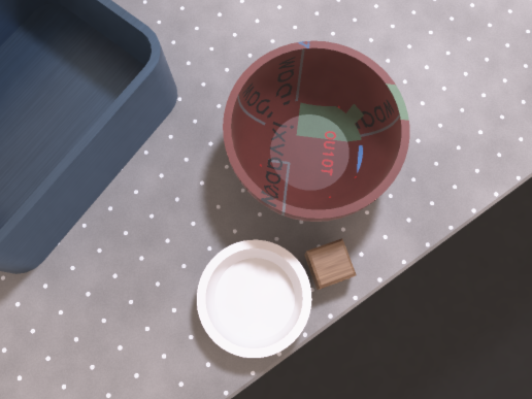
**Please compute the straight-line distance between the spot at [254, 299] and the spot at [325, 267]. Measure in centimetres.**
5 centimeters.

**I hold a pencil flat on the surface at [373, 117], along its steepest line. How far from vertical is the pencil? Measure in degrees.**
26°.

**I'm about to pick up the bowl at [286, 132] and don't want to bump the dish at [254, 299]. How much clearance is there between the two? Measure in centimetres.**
2 centimeters.

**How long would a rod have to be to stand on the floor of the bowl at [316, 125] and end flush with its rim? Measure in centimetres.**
5 centimeters.

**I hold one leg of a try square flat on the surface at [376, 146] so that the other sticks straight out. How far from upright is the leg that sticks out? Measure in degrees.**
60°.

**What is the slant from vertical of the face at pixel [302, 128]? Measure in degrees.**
90°.

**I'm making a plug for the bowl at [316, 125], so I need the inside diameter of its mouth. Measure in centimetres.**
9 centimeters.

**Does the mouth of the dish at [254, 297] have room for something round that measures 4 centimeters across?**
Yes.

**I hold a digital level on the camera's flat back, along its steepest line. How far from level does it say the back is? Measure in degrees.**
12°.

